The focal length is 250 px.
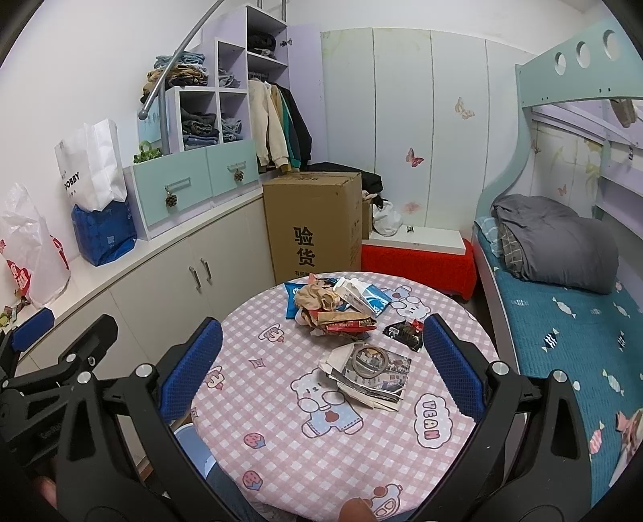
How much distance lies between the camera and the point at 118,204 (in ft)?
2.128

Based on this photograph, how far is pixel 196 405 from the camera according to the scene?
30.4cm

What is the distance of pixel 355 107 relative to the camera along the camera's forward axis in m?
1.507

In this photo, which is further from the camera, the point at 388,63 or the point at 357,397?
the point at 388,63

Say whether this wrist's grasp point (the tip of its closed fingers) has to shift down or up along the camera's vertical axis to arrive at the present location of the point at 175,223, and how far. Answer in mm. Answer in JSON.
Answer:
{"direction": "up", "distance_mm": 136}

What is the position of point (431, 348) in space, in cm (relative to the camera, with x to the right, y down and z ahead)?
(5.0, 4.6, 9.9)

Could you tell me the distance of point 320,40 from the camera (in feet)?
4.213

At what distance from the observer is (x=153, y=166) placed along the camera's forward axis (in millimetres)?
730

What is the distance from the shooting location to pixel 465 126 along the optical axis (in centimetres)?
129.7

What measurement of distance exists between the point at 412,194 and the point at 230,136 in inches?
48.95

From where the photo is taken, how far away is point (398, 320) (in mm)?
478

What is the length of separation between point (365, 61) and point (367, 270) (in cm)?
143.9

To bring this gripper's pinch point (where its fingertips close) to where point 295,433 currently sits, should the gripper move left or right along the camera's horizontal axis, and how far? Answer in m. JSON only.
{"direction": "left", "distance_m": 0.040}

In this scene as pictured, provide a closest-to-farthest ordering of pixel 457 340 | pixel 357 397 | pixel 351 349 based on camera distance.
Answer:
pixel 457 340, pixel 357 397, pixel 351 349

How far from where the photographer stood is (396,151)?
1.555 m

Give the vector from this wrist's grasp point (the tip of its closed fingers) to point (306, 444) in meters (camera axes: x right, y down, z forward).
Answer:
(-0.024, 0.233, 0.131)

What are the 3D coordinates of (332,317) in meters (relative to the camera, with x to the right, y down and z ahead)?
(0.014, 0.113, 0.391)

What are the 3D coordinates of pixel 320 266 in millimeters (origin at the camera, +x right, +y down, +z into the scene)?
(-12, 103, 1303)

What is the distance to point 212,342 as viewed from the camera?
96 millimetres

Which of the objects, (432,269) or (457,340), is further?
(432,269)

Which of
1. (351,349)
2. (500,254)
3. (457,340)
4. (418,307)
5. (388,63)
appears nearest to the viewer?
(457,340)

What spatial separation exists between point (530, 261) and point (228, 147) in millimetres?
1581

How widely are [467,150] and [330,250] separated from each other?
1.147 metres

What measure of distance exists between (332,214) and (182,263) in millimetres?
692

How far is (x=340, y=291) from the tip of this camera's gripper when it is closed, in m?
0.412

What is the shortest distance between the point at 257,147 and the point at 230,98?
0.343m

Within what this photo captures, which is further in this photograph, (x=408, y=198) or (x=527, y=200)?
(x=408, y=198)
